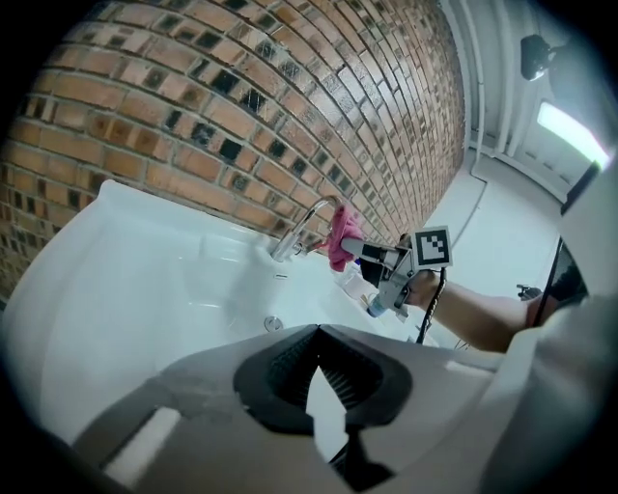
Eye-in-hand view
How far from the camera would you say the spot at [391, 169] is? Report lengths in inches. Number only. 23
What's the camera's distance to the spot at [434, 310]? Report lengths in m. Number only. 0.19
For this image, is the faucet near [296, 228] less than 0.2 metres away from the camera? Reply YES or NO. NO
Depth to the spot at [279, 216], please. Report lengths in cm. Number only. 45
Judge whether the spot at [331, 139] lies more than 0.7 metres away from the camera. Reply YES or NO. NO
